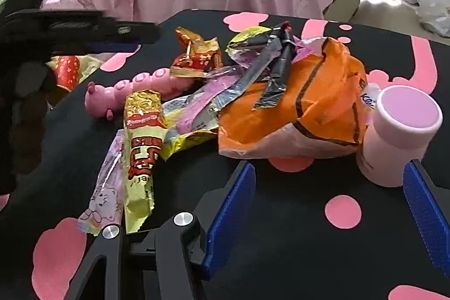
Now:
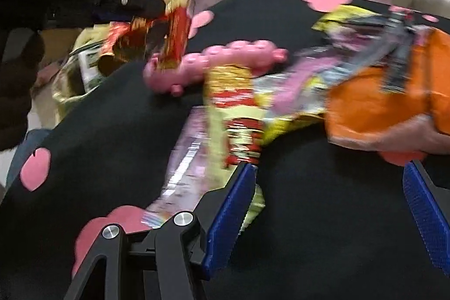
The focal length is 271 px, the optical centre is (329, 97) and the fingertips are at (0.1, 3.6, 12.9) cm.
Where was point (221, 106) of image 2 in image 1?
[131, 127]
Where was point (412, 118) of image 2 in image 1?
[284, 126]
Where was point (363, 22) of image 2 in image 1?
[253, 41]
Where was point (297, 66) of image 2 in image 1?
[202, 87]
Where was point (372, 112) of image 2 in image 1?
[252, 124]
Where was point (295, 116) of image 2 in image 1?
[192, 133]
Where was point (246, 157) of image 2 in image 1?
[143, 169]
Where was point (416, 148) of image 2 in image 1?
[292, 154]
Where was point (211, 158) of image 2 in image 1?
[123, 172]
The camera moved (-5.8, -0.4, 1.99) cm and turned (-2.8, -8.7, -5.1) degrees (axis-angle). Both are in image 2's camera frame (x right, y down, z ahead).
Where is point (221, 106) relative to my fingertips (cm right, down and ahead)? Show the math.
Same point in image 1: (131, 127)
Lens distortion: too large to triangulate
Estimated depth ≈ 17.7 cm
Right of the camera ≈ -7.5 cm
Down from the camera ≈ 0.6 cm
From the fingertips = (right, down, depth) - fingertips = (-7.5, 0.6, 17.7) - (0.1, 3.6, 12.9) = (-7.6, -3.0, 4.8) cm
Is that point where the fingertips would close? no
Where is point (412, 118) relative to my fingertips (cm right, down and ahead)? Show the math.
Same point in image 1: (284, 126)
Lens distortion: small
Corrected for the turn = (284, 126) rotated by (2.8, 8.7, 5.1) degrees = (324, 110)
Parallax in x = 324 - 412 = -88 px
Pixels from centre = 324 - 329 = -5 px
Depth = (focal length · move right - pixels from centre · move ahead) / parallax = (271 · (-5.8) - (-5) · 1.99) / (-88) = (-1571.8 - (-9.95)) / (-88) = -1561.85 / (-88) = 17.7 cm
Right of the camera ≈ 5.7 cm
Down from the camera ≈ 1.4 cm
From the fingertips = (right, down, depth) - fingertips = (5.7, 1.4, 17.7) - (0.1, 3.6, 12.9) = (5.6, -2.2, 4.8) cm
Is that point where the fingertips would close? no
